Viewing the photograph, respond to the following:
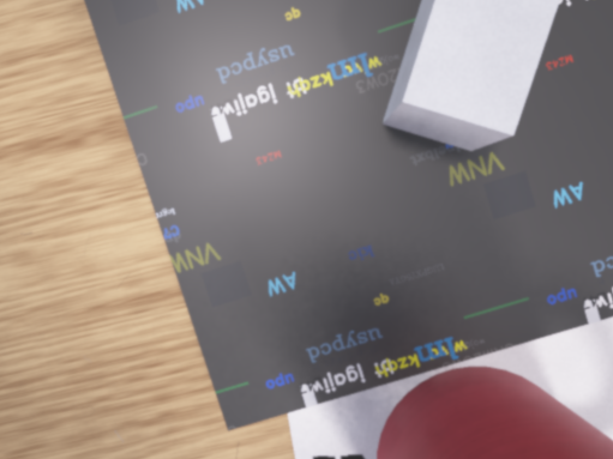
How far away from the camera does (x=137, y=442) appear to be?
173 millimetres

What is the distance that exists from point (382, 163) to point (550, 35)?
2.62 inches

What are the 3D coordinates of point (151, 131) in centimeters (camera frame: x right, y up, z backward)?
(-5.2, 3.3, -15.2)

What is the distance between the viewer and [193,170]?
0.502 ft

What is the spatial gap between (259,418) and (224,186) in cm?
8.1

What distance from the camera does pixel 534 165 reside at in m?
0.155

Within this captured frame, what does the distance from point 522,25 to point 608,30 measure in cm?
5.2

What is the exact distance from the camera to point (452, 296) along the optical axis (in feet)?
0.511

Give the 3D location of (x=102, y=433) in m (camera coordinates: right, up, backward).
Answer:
(-0.079, -0.079, -0.172)

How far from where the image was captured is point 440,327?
156mm

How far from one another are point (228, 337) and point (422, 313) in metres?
0.066

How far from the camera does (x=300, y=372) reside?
156 millimetres

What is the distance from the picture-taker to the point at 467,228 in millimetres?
155

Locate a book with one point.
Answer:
(360, 205)

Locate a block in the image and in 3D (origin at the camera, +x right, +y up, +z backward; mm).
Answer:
(476,47), at (44, 47, -124)

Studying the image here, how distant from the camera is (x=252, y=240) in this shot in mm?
154
